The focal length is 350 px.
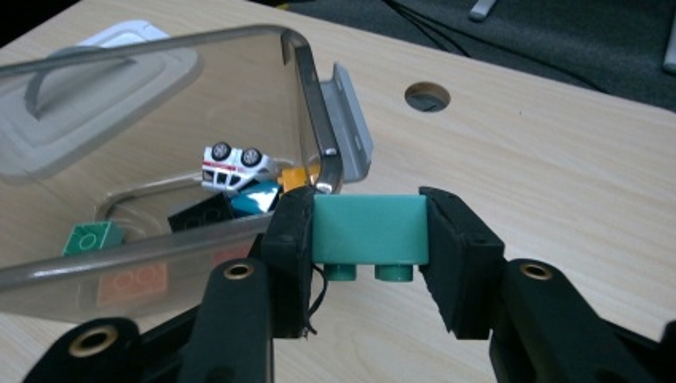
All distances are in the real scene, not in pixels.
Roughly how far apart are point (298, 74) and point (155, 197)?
0.197 m

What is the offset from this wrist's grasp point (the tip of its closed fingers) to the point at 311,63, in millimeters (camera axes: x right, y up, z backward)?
(-25, 88, -107)

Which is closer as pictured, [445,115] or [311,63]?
[311,63]

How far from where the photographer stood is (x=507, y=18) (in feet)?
5.038

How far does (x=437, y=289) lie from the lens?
3.39 inches

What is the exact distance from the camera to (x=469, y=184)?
31.6cm

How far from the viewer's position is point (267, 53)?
25.2 centimetres

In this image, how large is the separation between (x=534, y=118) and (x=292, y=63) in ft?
0.861

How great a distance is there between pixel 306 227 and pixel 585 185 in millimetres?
326

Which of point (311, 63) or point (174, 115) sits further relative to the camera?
point (174, 115)

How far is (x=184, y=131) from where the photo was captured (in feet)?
0.984

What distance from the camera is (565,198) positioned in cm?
30.4

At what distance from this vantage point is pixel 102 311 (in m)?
0.239

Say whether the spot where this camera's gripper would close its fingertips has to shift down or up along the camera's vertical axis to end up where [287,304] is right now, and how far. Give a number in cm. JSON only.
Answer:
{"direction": "down", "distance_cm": 1.8}

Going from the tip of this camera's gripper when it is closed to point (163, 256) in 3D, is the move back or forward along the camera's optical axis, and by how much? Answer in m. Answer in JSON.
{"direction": "forward", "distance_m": 0.040}

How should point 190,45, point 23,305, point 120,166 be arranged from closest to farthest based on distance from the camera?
point 23,305 < point 190,45 < point 120,166

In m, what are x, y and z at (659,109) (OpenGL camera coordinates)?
(0.333, 0.085, -0.357)

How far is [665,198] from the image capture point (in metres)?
0.299

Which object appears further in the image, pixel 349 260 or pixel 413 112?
pixel 413 112

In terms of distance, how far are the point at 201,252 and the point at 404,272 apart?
0.104 metres

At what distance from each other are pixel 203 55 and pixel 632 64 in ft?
5.583

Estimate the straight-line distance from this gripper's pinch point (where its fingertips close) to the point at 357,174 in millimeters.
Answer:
91

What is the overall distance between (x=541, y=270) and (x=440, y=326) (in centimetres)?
20.2

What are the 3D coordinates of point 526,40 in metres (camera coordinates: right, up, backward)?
(0.794, 0.630, -1.442)

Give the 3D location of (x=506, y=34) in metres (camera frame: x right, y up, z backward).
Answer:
(0.722, 0.672, -1.474)

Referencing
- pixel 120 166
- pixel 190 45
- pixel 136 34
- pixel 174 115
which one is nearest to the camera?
pixel 190 45

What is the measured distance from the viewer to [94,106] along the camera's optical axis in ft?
0.853
